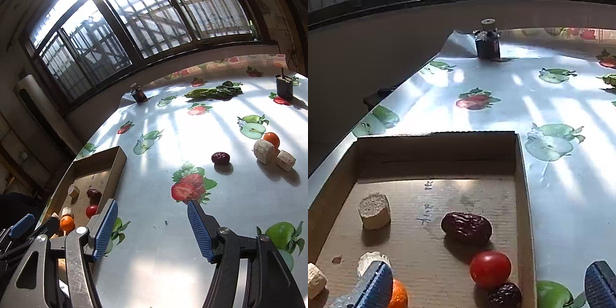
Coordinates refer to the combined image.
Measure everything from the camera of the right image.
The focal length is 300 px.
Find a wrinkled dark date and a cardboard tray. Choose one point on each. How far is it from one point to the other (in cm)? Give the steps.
Wrinkled dark date: pixel (466, 227), depth ≈ 25.1 cm
Cardboard tray: pixel (523, 196), depth ≈ 27.0 cm
Difference across the image ≈ 5.6 cm
Depth difference = 27.0 − 25.1 = 1.9 cm
Distance = √(difference across the image² + depth difference²) = √(5.6² + 1.9²) = 5.9 cm
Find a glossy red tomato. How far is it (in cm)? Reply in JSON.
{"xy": [489, 269], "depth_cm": 21.5}
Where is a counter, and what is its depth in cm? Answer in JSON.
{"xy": [612, 157], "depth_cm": 35.3}
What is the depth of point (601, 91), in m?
0.510
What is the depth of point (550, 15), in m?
1.177
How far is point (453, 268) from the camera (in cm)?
24.4
